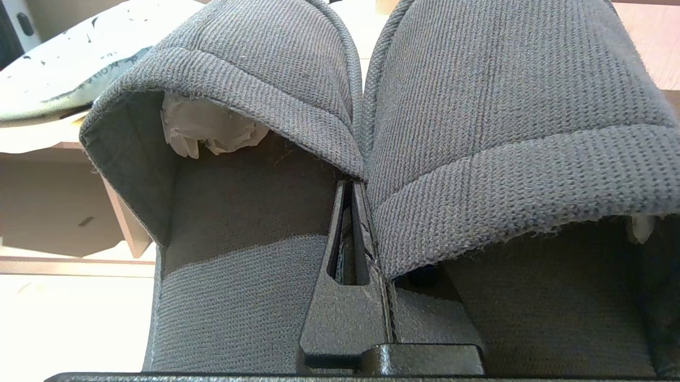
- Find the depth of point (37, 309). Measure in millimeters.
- 877 millimeters
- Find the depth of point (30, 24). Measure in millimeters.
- 915 millimeters
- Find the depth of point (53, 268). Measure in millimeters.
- 944 millimeters
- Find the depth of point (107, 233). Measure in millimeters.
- 1001 millimeters
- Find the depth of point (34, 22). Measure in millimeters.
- 940 millimeters
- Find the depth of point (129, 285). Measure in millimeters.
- 949 millimeters
